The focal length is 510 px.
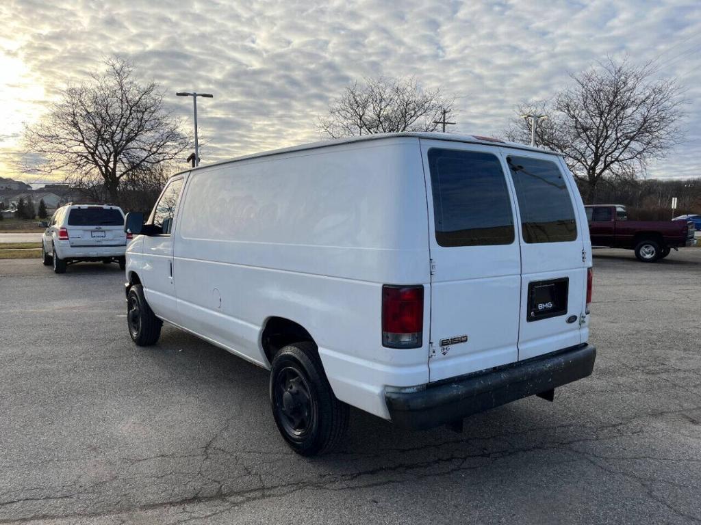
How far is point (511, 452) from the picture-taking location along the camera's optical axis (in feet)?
11.6

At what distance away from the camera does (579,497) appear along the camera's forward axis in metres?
2.97

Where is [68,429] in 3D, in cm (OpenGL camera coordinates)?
(-214, -127, -389)

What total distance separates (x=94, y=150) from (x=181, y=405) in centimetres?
2467

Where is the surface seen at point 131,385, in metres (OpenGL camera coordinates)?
(-2.09, -1.17, -4.88)

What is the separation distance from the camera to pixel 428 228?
9.39 ft

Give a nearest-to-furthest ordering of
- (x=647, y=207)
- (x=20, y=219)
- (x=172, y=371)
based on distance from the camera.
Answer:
(x=172, y=371)
(x=647, y=207)
(x=20, y=219)

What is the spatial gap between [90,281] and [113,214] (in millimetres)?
2404

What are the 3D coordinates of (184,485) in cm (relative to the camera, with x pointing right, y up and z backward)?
(-101, -135, -311)

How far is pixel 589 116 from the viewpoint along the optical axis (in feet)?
80.3

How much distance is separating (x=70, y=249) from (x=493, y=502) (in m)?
13.0

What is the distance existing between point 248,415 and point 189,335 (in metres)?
2.90

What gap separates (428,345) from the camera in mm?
2871

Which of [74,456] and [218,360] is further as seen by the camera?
[218,360]

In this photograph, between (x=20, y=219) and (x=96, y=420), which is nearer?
(x=96, y=420)

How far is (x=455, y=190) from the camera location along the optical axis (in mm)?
3072

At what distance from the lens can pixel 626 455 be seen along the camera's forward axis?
3471mm

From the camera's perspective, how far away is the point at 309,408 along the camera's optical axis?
339cm

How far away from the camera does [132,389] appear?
15.6 ft

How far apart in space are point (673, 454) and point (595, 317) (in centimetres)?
472

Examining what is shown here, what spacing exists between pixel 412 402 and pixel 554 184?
201cm

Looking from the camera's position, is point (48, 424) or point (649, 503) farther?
point (48, 424)

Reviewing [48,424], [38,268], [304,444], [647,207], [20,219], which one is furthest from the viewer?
[20,219]
